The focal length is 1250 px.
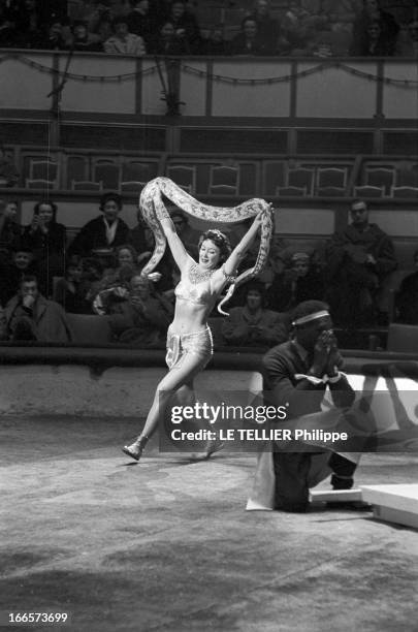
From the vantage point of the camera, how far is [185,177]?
16688mm

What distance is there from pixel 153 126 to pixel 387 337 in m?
5.51

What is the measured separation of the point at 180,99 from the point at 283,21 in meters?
1.95

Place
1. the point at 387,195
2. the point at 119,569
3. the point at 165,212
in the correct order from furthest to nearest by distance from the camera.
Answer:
the point at 387,195 > the point at 165,212 > the point at 119,569

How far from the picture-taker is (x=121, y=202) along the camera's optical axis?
15328 millimetres

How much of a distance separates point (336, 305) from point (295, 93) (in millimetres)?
4823

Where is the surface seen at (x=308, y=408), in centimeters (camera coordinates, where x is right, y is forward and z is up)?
(65, 819, -60)

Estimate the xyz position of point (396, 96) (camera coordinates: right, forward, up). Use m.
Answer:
(2.63, 17.55, 3.07)

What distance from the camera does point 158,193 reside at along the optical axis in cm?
1173

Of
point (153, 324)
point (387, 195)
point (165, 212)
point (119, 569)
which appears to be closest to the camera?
point (119, 569)

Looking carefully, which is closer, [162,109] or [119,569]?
[119,569]

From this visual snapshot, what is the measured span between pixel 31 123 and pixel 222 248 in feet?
25.1

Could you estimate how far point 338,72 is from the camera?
58.0ft

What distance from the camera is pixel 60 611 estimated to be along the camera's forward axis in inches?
222

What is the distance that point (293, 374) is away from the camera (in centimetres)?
821

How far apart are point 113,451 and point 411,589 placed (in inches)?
204

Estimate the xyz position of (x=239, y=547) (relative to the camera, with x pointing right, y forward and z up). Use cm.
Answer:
(17, 701, -129)

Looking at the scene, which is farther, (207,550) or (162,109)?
(162,109)

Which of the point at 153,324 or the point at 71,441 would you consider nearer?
the point at 71,441

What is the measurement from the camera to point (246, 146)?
692 inches

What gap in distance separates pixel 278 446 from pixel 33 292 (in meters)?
6.17

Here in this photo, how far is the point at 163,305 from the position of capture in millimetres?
13609

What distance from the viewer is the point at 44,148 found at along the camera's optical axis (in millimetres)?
17109
